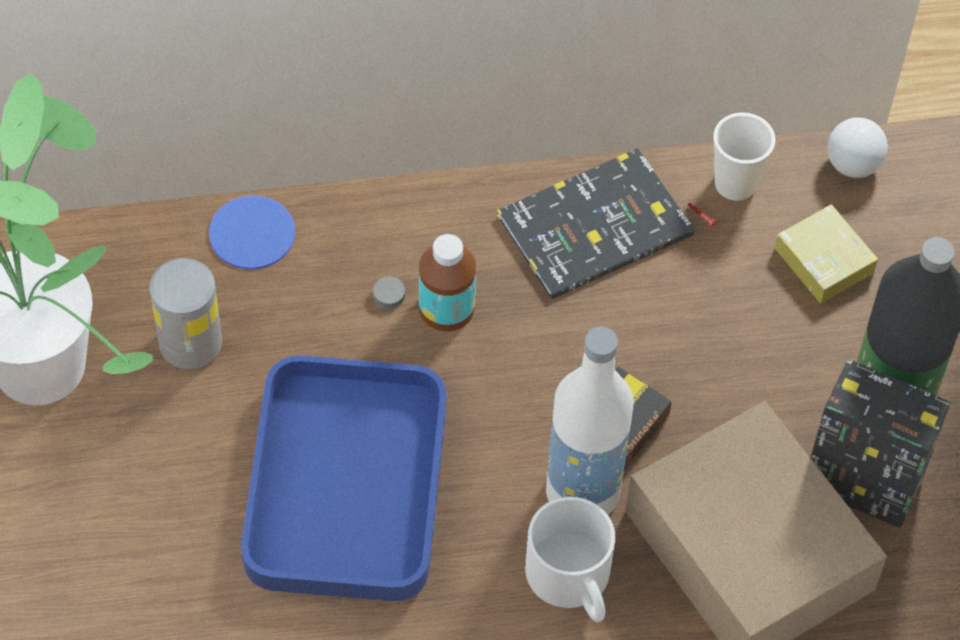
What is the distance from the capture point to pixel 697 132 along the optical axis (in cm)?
343.2

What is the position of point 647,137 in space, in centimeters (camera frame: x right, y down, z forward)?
(22.4, -24.4, 342.5)

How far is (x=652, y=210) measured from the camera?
2792mm

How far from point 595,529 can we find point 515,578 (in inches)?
3.72

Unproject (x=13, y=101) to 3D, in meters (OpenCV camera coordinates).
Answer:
(-0.431, -0.202, 2.366)

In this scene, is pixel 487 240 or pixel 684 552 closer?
pixel 684 552

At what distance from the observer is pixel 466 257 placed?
265.2 cm

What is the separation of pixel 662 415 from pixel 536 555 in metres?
0.238

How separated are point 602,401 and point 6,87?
105.6cm

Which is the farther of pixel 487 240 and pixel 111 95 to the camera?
pixel 111 95

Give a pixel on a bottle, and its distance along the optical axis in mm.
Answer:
[591,427], 2442 mm

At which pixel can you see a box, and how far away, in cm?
(877, 441), 249.6 cm

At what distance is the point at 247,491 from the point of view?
2.617 metres

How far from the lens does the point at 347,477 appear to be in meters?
2.624

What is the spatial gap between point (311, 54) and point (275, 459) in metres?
0.710

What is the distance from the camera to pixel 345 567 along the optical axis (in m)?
2.571

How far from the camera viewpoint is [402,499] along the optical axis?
2612 mm

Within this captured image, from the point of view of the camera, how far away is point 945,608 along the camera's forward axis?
2566 mm
